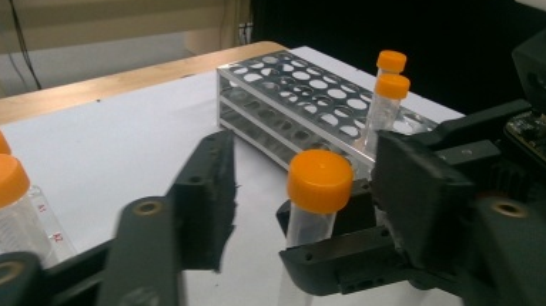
The orange cap at (x=321, y=174) — depth? In cm, please. A rough figure will do. 10 centimetres
The perforated metal rack — depth? In cm, please. A rough figure will do. 27 centimetres
how wide the orange cap at (x=321, y=174) is? In cm, please. A rough figure will do. 2 centimetres
Distance from the orange cap at (x=321, y=174) to the perforated metal rack at (x=292, y=108)? In cm, please. A rough figure will do. 18 centimetres
